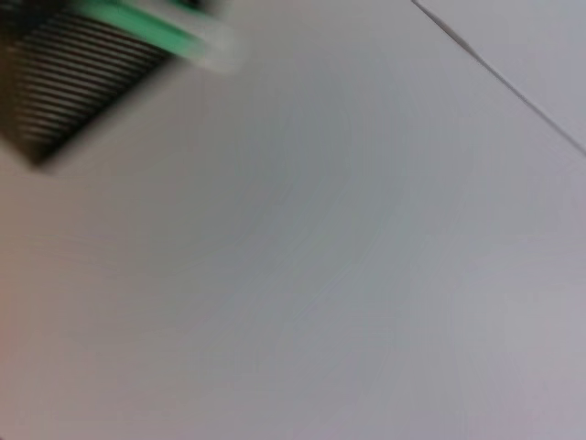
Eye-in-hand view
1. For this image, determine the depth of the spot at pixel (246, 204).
The depth is 350 mm.
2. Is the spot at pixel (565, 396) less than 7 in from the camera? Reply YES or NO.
NO
